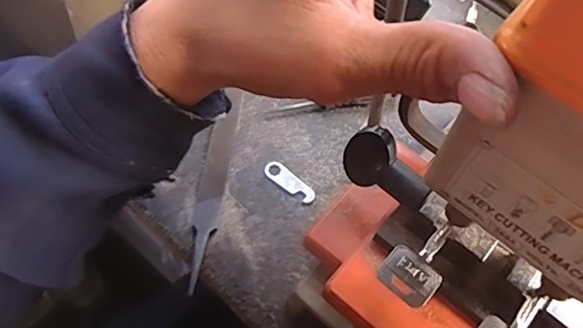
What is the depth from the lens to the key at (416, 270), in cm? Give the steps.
Opposite edges: (452, 225), (395, 294)
True size across the line of sight ≈ 4.5 cm
Size in the image = sqrt((452 - 395)^2 + (294 - 225)^2) = 89 px
Focal length ≈ 520 px
Depth = focal length * true size / size in the image = 520 * 4.5 / 89 = 26.3 cm
